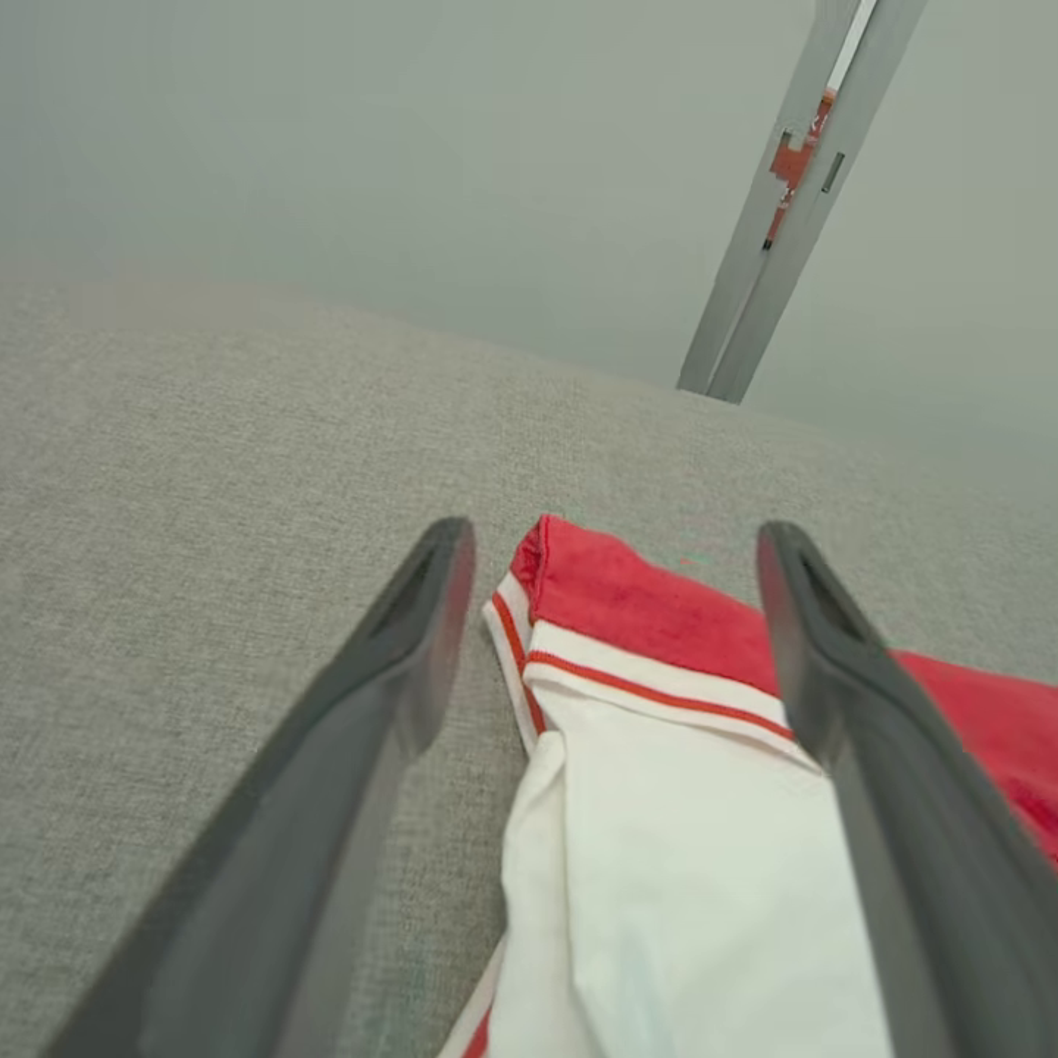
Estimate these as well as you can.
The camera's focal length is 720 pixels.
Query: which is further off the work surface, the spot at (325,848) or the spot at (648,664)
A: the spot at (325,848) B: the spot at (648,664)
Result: A
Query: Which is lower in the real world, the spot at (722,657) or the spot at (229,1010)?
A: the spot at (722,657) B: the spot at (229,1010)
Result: A
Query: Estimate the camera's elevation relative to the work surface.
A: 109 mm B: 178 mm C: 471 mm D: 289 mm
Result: B
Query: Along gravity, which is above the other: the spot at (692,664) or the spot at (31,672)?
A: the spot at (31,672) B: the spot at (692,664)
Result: B
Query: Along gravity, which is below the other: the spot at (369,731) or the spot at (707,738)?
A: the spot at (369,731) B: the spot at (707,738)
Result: B
